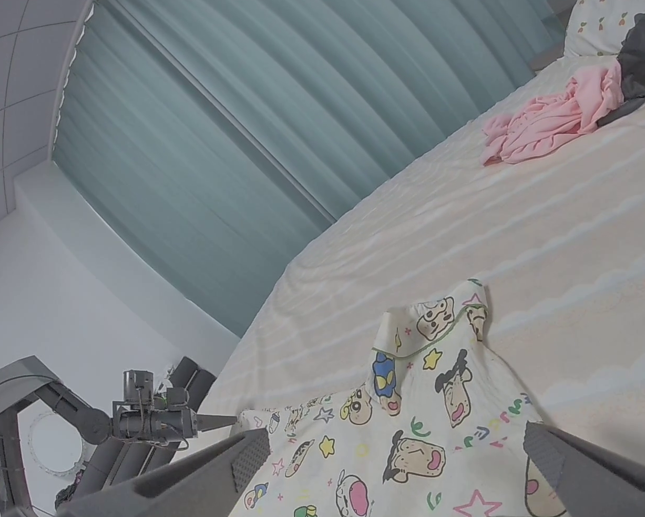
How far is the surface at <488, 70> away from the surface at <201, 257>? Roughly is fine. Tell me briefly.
roughly 2.2 metres
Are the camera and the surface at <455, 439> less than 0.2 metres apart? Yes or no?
Yes
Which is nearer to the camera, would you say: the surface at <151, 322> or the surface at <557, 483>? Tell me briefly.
The surface at <557, 483>.
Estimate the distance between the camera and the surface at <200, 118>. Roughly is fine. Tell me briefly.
Roughly 1.5 metres.
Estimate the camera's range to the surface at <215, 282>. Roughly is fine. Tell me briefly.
It's 2.2 metres away.
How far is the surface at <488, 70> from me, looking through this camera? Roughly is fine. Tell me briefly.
Roughly 1.0 metres from the viewpoint.
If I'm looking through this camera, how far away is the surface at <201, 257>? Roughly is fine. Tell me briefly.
Maybe 2.1 metres.
